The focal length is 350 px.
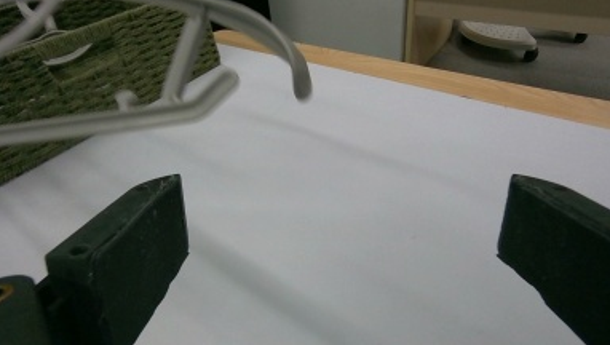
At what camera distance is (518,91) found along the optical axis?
1.445ft

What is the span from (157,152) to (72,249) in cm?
36.8

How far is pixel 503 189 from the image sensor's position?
0.980ft

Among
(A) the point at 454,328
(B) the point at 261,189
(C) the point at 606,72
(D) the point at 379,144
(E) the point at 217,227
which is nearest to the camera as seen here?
(A) the point at 454,328

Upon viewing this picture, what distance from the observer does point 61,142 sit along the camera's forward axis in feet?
1.38

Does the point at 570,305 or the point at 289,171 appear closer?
the point at 570,305

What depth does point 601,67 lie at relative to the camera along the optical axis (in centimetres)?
151.8

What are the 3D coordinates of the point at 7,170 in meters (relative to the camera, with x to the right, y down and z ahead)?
(-0.332, -0.003, 0.389)

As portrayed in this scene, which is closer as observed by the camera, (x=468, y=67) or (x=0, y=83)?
(x=0, y=83)

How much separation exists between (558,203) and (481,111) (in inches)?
13.87

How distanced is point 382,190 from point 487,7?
1.29m

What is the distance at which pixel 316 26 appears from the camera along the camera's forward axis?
1644 millimetres

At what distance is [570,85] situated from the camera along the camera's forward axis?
4.736 feet

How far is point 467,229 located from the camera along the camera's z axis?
27.3 centimetres

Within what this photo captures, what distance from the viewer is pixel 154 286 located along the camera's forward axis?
7.9cm

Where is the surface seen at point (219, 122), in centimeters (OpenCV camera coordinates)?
(-10.7, -6.3, 43.8)

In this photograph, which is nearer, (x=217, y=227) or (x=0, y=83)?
(x=217, y=227)

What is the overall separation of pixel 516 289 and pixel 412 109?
234 mm

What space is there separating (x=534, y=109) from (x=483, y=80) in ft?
0.29

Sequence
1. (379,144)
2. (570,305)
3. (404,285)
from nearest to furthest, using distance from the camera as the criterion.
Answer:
(570,305)
(404,285)
(379,144)

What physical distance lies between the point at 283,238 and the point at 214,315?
78mm

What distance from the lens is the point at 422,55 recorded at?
5.403 ft

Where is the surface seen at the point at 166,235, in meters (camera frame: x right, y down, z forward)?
(-0.033, 0.015, 0.084)
